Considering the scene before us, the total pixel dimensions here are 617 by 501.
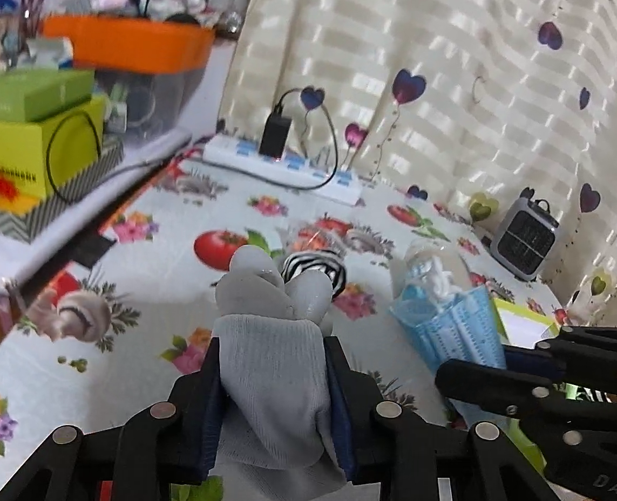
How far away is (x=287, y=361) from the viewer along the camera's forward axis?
0.094 meters

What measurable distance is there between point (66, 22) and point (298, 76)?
411mm

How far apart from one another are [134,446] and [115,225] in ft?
1.038

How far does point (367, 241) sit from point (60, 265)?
37.9cm

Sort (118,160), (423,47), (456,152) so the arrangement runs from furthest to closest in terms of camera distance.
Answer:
(456,152) → (423,47) → (118,160)

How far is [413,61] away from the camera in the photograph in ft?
1.597

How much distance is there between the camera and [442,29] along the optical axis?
44.1 centimetres

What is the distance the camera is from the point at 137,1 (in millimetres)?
314

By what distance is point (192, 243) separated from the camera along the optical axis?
1.093ft

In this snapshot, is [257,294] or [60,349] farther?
[60,349]

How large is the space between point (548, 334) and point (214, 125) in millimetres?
703

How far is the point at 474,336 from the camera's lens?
0.422 ft

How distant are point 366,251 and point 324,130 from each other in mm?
282

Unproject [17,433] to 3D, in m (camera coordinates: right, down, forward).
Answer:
(-0.184, 0.119, 0.127)

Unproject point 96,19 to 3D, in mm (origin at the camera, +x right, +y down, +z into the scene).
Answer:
(-294, -344, 321)

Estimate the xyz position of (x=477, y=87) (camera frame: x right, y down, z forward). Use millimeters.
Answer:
(308, -289, 486)

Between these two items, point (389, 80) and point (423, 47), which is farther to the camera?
point (389, 80)

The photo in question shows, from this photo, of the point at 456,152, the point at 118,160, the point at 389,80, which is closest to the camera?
the point at 118,160

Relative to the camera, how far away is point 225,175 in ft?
1.584

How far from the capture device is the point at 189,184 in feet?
1.403

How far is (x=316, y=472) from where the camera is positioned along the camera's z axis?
0.093 metres

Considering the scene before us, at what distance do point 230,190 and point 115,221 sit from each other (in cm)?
17.1

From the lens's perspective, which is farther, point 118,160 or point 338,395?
point 118,160
